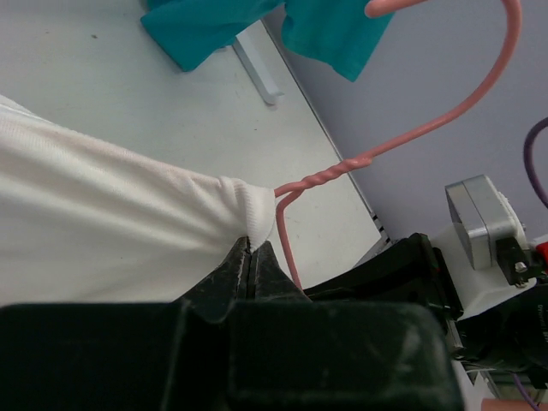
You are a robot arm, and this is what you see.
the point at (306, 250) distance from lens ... 55.6 centimeters
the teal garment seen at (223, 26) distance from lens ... 43.3 centimeters
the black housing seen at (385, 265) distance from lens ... 22.8 centimeters
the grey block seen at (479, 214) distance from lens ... 17.9 centimeters
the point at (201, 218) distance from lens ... 16.4 centimeters
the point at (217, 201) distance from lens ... 15.9 centimeters
